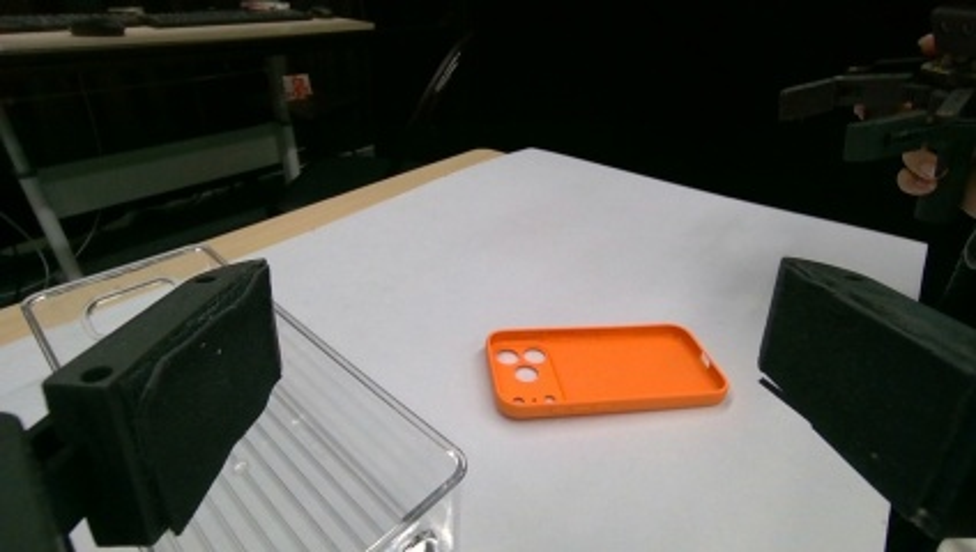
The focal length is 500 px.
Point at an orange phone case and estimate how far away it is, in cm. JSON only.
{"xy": [615, 369], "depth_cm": 34.2}
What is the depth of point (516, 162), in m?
0.716
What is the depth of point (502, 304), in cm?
40.8
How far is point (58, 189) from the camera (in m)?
1.352
